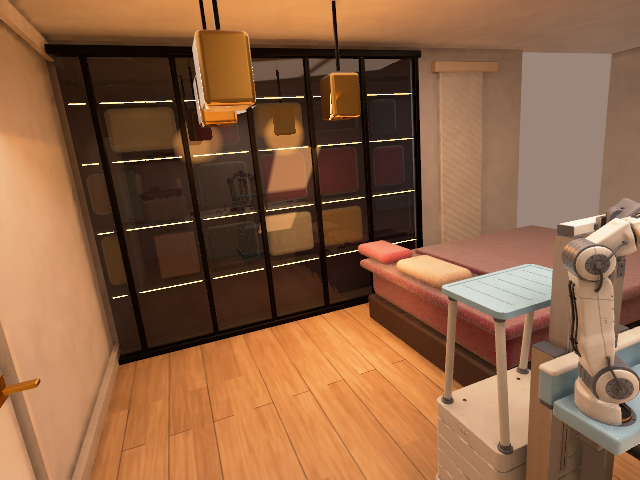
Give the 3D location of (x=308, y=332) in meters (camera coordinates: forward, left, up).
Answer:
(3.639, 0.113, -0.912)

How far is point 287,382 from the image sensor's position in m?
2.862

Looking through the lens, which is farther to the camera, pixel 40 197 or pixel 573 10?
pixel 573 10

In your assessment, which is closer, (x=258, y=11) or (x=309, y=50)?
(x=258, y=11)

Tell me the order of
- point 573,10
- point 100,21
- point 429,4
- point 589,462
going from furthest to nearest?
point 573,10, point 429,4, point 100,21, point 589,462

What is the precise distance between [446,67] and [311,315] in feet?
10.623

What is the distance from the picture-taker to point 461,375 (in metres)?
2.601

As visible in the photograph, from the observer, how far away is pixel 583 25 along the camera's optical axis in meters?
3.920

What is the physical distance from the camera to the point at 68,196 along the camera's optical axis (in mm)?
2955

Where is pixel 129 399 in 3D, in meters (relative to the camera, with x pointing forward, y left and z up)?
(2.826, 1.459, -1.221)

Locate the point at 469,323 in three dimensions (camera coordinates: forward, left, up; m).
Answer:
(2.483, -1.006, -0.562)

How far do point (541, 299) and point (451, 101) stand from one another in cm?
376.6

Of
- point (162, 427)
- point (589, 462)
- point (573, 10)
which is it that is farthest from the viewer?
point (573, 10)

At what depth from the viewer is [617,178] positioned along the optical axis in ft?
18.835

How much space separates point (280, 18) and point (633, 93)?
214.61 inches

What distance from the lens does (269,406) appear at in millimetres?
2603

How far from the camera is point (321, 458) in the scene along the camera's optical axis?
2.118m

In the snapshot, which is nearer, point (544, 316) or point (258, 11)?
point (544, 316)

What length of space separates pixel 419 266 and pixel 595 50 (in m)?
4.769

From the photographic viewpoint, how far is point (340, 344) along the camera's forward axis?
11.015 feet

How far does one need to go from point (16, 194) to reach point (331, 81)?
6.816 feet

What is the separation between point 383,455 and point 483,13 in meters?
3.606

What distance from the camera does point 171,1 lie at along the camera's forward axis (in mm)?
2483
